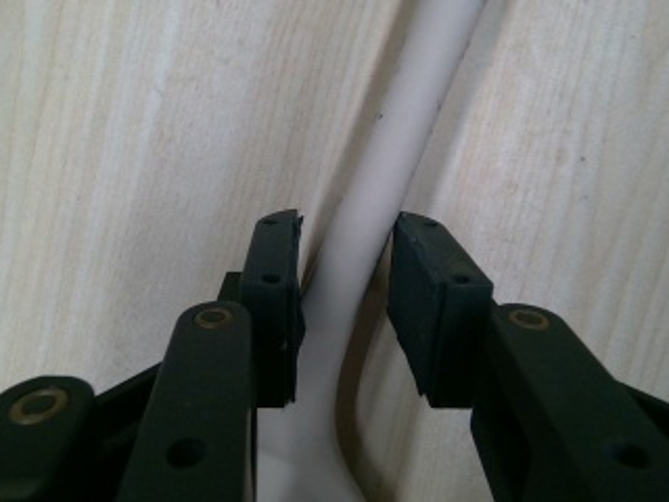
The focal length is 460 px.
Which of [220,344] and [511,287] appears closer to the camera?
[220,344]

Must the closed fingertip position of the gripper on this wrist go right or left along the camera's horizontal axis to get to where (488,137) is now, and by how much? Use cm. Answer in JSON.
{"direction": "right", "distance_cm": 3.5}

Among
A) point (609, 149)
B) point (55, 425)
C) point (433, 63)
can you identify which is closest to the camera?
point (55, 425)

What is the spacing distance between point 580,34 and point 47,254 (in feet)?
0.51

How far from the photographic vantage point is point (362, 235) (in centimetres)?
9.6

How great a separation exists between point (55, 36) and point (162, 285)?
7.6 centimetres

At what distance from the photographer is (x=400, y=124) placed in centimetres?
9.7

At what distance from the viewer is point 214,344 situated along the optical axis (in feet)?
0.21

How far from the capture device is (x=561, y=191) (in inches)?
4.69

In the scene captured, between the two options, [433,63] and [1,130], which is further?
[1,130]

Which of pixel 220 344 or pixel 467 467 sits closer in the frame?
pixel 220 344

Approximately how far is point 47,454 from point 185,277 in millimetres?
73

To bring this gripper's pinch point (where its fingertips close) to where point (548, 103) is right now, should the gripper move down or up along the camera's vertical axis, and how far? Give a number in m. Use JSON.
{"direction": "up", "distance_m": 0.040}

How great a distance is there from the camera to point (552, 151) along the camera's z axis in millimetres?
120

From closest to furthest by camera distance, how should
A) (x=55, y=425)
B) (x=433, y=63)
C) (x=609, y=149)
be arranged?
(x=55, y=425)
(x=433, y=63)
(x=609, y=149)

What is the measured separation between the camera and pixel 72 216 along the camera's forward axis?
121 millimetres

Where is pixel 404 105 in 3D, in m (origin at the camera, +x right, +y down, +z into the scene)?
(0.015, -0.031, 0.098)

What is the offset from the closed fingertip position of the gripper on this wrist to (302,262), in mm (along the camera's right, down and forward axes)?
(-14, 1, 5)

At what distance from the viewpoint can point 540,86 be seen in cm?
12.0

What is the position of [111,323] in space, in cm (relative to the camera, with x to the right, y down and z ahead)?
(-6.0, 1.9, 11.9)

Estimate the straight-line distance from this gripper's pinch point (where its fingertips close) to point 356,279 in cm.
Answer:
1.5

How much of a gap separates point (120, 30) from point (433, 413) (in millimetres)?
133

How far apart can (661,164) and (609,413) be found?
9.2 centimetres

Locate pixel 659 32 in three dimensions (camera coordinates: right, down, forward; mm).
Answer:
(84, -57, 120)

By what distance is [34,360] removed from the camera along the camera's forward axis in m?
0.12

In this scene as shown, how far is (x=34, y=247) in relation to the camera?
120mm

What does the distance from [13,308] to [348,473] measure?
0.10 metres
